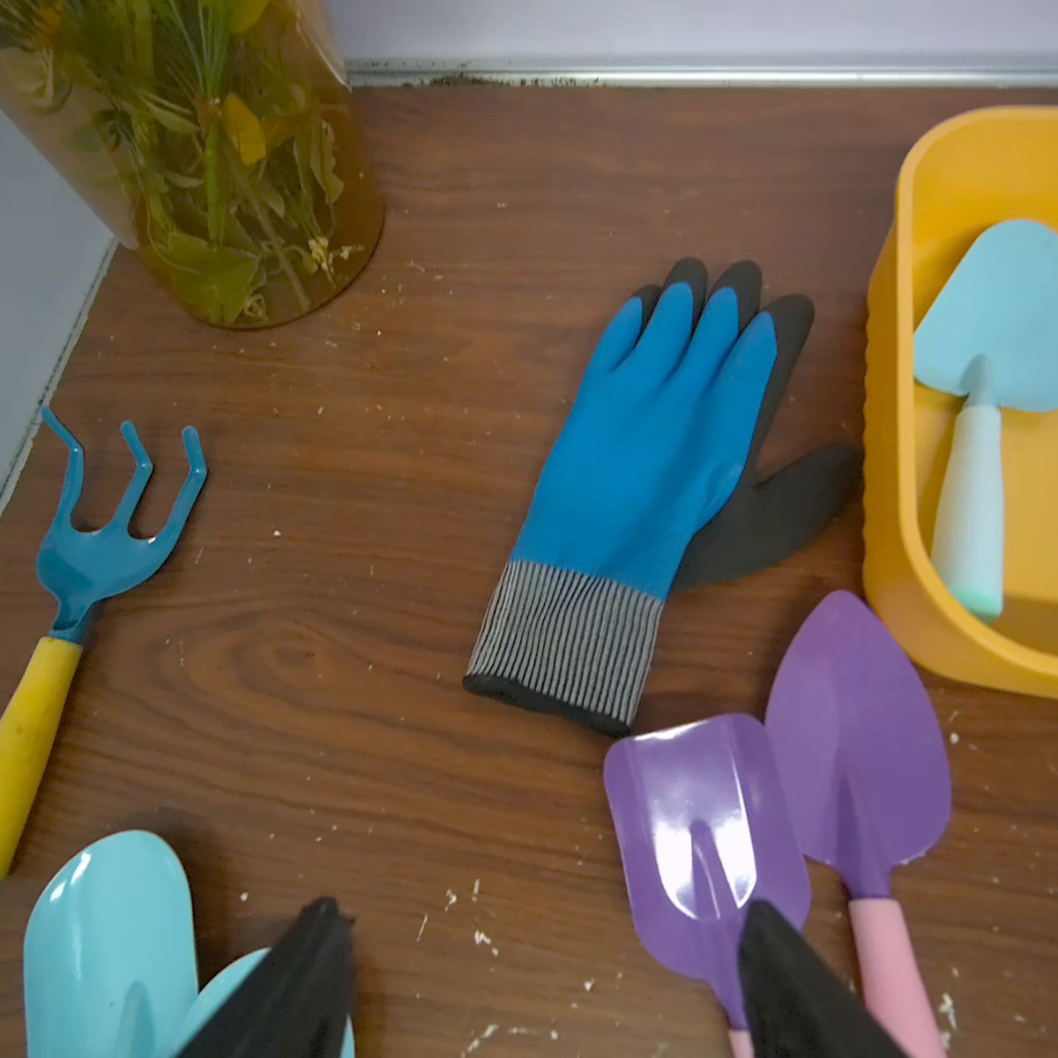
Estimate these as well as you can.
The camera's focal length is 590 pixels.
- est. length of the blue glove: 232 millimetres
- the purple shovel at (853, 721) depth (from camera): 246 millimetres
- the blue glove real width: 81 millimetres
